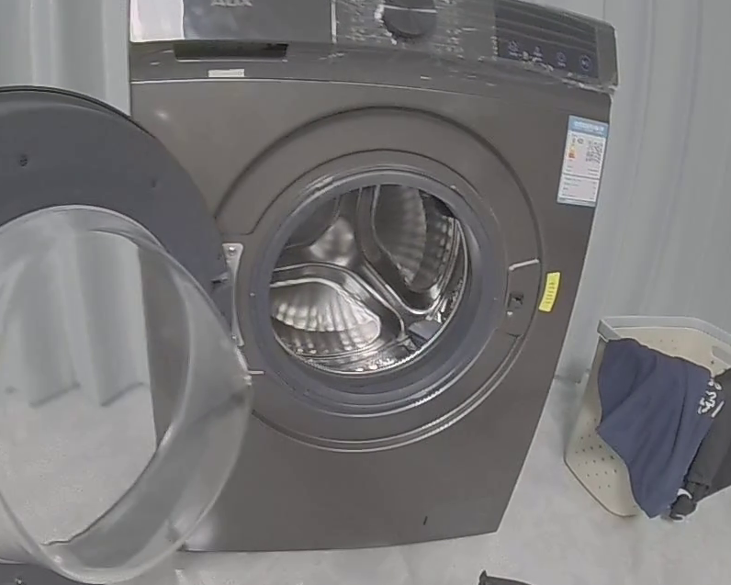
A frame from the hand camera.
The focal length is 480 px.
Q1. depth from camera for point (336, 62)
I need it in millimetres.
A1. 496 mm

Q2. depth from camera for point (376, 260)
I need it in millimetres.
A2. 890 mm

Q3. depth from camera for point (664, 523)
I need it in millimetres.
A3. 913 mm

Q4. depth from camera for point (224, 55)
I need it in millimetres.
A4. 470 mm

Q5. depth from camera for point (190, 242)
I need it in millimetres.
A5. 434 mm

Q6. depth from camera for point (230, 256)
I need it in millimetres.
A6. 546 mm

